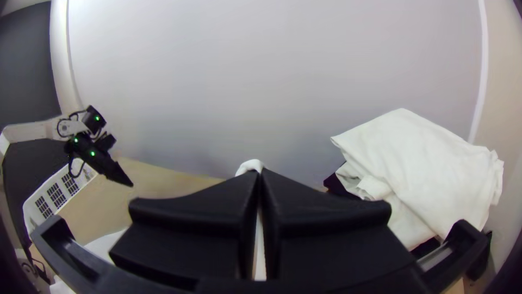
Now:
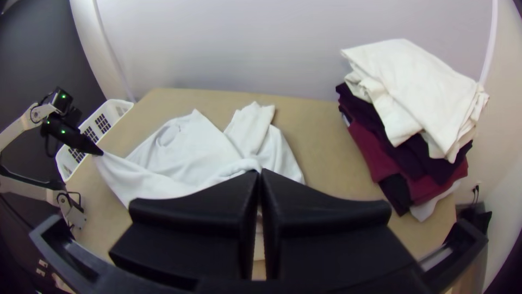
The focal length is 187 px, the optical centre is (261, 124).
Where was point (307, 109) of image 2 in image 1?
hidden
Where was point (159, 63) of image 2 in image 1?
[124, 131]
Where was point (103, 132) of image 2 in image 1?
[70, 191]
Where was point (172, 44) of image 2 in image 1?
[136, 113]
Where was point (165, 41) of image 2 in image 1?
[129, 108]
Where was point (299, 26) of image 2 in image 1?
[276, 101]
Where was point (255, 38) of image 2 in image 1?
[225, 115]
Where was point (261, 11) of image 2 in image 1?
[231, 82]
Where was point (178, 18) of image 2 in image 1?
[141, 83]
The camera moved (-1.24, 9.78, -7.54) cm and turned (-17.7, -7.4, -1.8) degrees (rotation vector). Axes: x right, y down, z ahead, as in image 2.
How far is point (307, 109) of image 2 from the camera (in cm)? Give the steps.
Match in image 1: hidden, so can't triangulate
Depth by eye ≈ 54.0 cm
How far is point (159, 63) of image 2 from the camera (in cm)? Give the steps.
Match in image 1: (124, 131)
Lens distortion: too large to triangulate
Depth by eye ≈ 80.0 cm
